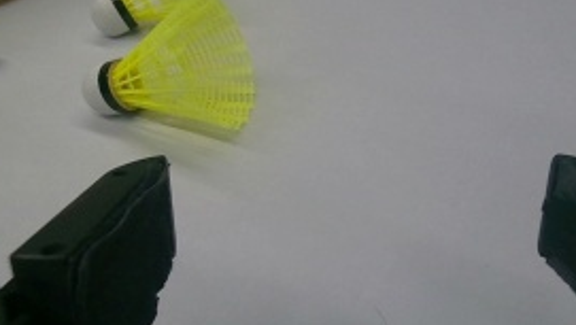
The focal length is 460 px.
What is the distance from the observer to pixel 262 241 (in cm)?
17.4

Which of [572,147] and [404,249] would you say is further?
[572,147]

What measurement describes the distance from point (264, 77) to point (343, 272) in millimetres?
135

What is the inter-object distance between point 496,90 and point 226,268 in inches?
6.44

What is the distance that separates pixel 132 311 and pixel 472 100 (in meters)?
0.20

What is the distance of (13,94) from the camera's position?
10.57 inches

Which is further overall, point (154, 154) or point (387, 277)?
point (154, 154)

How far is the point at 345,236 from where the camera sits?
0.564ft

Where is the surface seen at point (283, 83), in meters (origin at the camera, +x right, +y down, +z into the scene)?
(-0.002, -0.043, 0.253)

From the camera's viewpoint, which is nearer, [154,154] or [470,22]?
[154,154]

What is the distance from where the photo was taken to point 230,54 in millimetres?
211

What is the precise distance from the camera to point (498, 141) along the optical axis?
0.668 ft

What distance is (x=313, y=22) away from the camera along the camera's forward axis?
306 millimetres

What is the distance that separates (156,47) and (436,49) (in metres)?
0.16

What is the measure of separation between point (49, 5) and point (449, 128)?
320 mm

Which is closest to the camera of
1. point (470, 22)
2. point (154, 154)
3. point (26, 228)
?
point (26, 228)

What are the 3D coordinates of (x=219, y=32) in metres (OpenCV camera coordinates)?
(-0.030, -0.058, 0.208)

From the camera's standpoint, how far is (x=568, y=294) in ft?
0.48

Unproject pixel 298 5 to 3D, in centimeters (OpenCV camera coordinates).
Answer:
(0.8, -11.3, 33.0)

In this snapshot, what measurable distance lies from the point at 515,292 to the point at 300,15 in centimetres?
23.0

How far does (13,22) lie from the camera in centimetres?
34.5

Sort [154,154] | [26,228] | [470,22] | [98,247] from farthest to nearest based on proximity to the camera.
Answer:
[470,22] → [154,154] → [26,228] → [98,247]

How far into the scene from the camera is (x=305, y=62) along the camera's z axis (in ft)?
0.88
